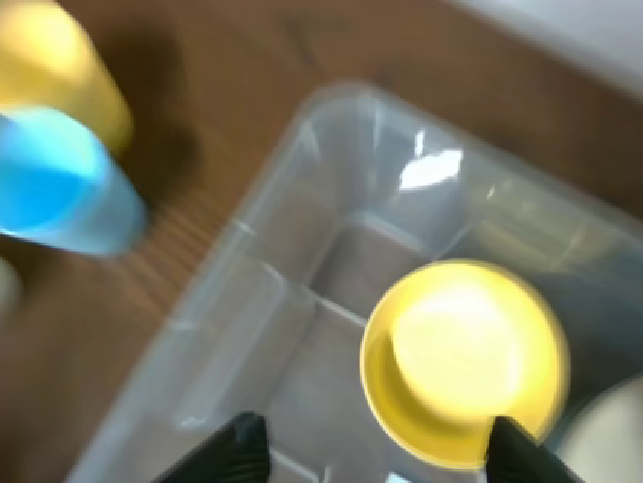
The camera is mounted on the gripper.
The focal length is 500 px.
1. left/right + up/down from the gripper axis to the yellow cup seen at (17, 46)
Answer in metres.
0.229 m to the left, 0.073 m up
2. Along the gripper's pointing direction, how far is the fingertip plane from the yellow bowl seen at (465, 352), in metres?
about 0.188 m
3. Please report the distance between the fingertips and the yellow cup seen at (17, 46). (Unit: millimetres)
about 364 mm
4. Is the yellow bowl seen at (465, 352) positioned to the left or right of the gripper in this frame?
right
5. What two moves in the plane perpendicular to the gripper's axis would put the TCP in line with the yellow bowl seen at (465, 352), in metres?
0.057 m to the right, 0.101 m down
